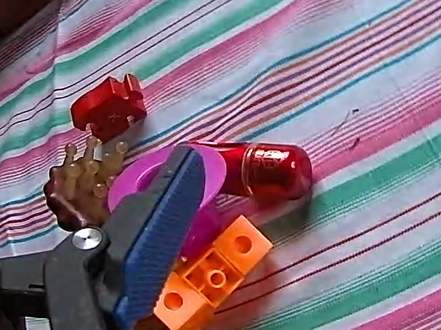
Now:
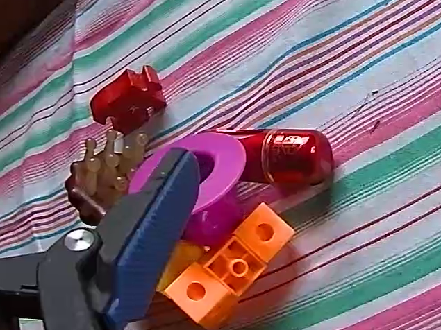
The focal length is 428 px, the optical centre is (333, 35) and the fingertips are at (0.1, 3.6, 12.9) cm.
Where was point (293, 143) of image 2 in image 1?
[273, 157]
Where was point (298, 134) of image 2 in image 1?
[279, 149]
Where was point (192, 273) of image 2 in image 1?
[170, 283]
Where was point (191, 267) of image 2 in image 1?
[170, 277]
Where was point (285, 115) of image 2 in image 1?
[265, 130]
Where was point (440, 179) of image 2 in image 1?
[418, 197]
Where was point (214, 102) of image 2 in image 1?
[195, 113]
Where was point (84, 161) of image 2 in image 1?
[63, 167]
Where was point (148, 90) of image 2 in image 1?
[129, 99]
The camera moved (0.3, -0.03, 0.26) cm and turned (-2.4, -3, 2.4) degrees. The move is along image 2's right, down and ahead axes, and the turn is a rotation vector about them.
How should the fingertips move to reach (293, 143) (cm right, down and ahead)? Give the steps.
Same point in image 1: (273, 157)
Lens distortion: small
Without the rotation = (273, 157) rotated by (2.4, 3, -2.4) degrees = (301, 139)
Disparity in x = 301 - 293 = 8 px, too small to triangulate
Depth by eye: about 17.8 cm
Right of the camera = (x - centre x) * depth / focal length = (293 - 333) * 17.8 / 428 = -1.7 cm
Down from the camera = (y - centre y) * depth / focal length = (143 - 35) * 17.8 / 428 = 4.5 cm
Offset = (right, down, depth) - fingertips = (-1.7, 4.5, 17.8) - (0.1, 3.6, 12.9) = (-1.8, 0.9, 4.9) cm
Would the fingertips close on that exact spot? no
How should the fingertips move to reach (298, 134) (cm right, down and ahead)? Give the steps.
Same point in image 1: (279, 149)
Lens distortion: small
Without the rotation = (279, 149) rotated by (2.4, 3, -2.4) degrees = (306, 131)
Disparity in x = 306 - 298 = 8 px, too small to triangulate
Depth by eye: about 18.1 cm
Right of the camera = (x - centre x) * depth / focal length = (298 - 333) * 18.1 / 428 = -1.5 cm
Down from the camera = (y - centre y) * depth / focal length = (134 - 35) * 18.1 / 428 = 4.2 cm
Offset = (right, down, depth) - fingertips = (-1.5, 4.2, 18.1) - (0.1, 3.6, 12.9) = (-1.6, 0.6, 5.2) cm
Would the fingertips close on that exact spot? no
